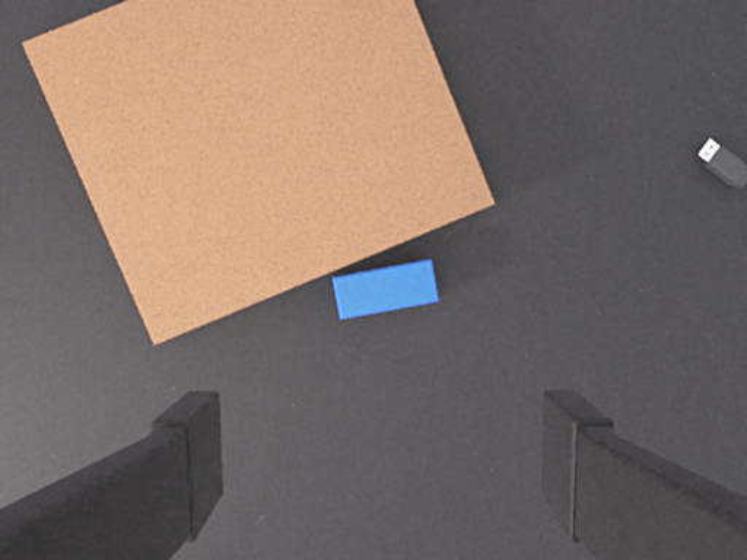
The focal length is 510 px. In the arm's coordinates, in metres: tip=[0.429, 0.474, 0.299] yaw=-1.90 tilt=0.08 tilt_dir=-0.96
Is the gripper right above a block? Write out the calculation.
Block: pixel (385, 289)
Going straight down, the gripper lands at: (364, 317)
Gap right in the image: about 0.015 m
Gap up in the image: about 0.022 m
Image right, in the arm's axes = (cos(yaw), sin(yaw)) = (cos(-1.90), sin(-1.90)) = (-0.323, -0.946)
Image up, in the arm's axes = (-sin(yaw), cos(yaw)) = (0.946, -0.323)
Move = gap right * image right + gap up * image up = 0.015 * (-0.323, -0.946) + 0.022 * (0.946, -0.323) = (0.016, -0.021) m
Target = tip + move = (0.429, 0.474) + (0.016, -0.021) = (0.445, 0.453) m
Length of the move = sqrt(0.016^2 + (-0.021)^2) = 0.026 m
Lined up (within 0.02 m)? 0.026 >= 0.02, so no
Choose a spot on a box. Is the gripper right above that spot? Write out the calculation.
Box: pixel (254, 143)
Going straight down, the gripper lands at: (364, 317)
Gap right in the image: about -0.070 m
Gap up in the image: about 0.116 m
Image right, in the arm's axes = (cos(yaw), sin(yaw)) = (cos(-1.90), sin(-1.90)) = (-0.323, -0.946)
Image up, in the arm's axes = (-sin(yaw), cos(yaw)) = (0.946, -0.323)
Move = gap right * image right + gap up * image up = -0.070 * (-0.323, -0.946) + 0.116 * (0.946, -0.323) = (0.132, 0.029) m
Target = tip + move = (0.429, 0.474) + (0.132, 0.029) = (0.561, 0.503) m
Length of the move = sqrt(0.132^2 + 0.029^2) = 0.135 m
Lined up (within 0.02 m)? 0.135 >= 0.02, so no
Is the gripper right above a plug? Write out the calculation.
Plug: pixel (722, 164)
Going straight down, the gripper lands at: (364, 317)
Gap right in the image: about 0.259 m
Gap up in the image: about 0.111 m
Image right, in the arm's axes = (cos(yaw), sin(yaw)) = (cos(-1.90), sin(-1.90)) = (-0.323, -0.946)
Image up, in the arm's axes = (-sin(yaw), cos(yaw)) = (0.946, -0.323)
Move = gap right * image right + gap up * image up = 0.259 * (-0.323, -0.946) + 0.111 * (0.946, -0.323) = (0.021, -0.281) m
Target = tip + move = (0.429, 0.474) + (0.021, -0.281) = (0.450, 0.193) m
Length of the move = sqrt(0.021^2 + (-0.281)^2) = 0.282 m
Lined up (within 0.02 m)? 0.282 >= 0.02, so no
